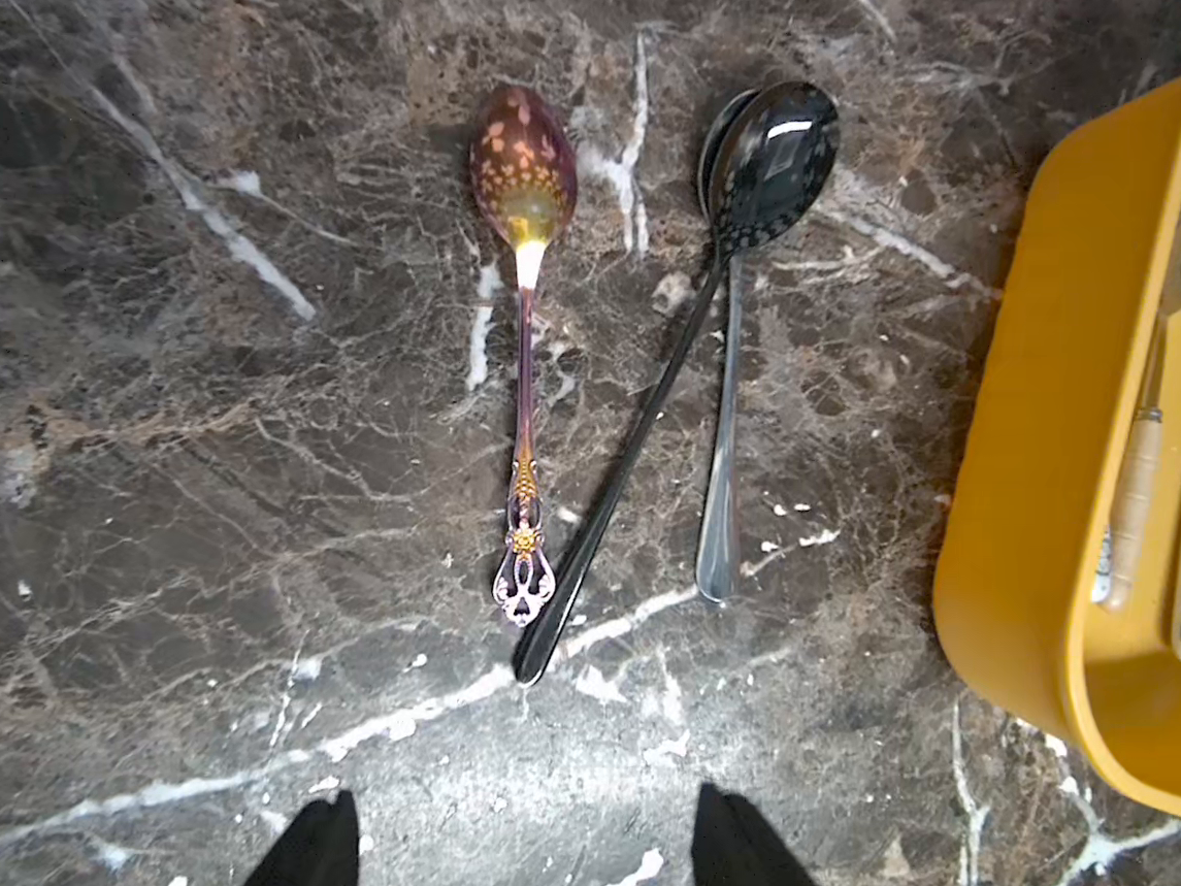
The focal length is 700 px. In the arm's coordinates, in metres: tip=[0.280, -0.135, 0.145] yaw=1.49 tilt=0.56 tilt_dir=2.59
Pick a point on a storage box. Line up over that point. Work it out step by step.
Storage box: at (1009, 494)
Spot straight below the gripper: (402, 612)
Error right in the picture ≈ 0.203 m
Error up in the picture ≈ 0.032 m
Picture right, in the arm's axes = (cos(yaw), sin(yaw)) = (cos(1.49), sin(1.49)) = (0.081, 0.997)
Picture up, in the arm's axes = (-sin(yaw), cos(yaw)) = (-0.997, 0.081)
Move = error right × picture right + error up × picture up = 0.203 × (0.081, 0.997) + 0.032 × (-0.997, 0.081) = (-0.015, 0.205) m
New position = tip + move = (0.280, -0.135) + (-0.015, 0.205) = (0.265, 0.070) m
Length of the move = √((-0.015)² + 0.205²) = 0.206 m
Already lined up (within 0.02 m)? 0.206 ≥ 0.02, so no
